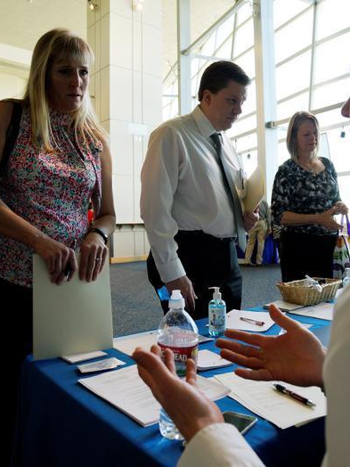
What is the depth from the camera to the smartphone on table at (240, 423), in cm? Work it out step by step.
Edge pixels: (223, 412), (248, 430)
Physical size across the line of sight ≈ 6.0 cm
Apparent size = √((248 - 223)² + (430 - 412)²) = 31 px
Focal length ≈ 390 px
Depth = focal length · physical size / apparent size = 390 · 6.0 / 31 = 75.5 cm
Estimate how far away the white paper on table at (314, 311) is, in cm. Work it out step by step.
Edge pixels: (291, 311), (332, 317)
Physical size across the line of sight ≈ 17.4 cm
Apparent size = √((332 - 291)² + (317 - 311)²) = 41 px
Depth = focal length · physical size / apparent size = 390 · 17.4 / 41 = 165.5 cm
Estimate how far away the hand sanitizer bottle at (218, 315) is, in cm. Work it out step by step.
Edge pixels: (217, 286), (216, 337)
Physical size across the line of sight ≈ 17.2 cm
Apparent size = √((217 - 216)² + (337 - 286)²) = 51 px
Depth = focal length · physical size / apparent size = 390 · 17.2 / 51 = 131.5 cm
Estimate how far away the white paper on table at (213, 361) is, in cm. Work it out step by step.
Edge pixels: (197, 368), (230, 362)
Physical size across the line of sight ≈ 9.4 cm
Apparent size = √((230 - 197)² + (368 - 362)²) = 34 px
Depth = focal length · physical size / apparent size = 390 · 9.4 / 34 = 107.8 cm
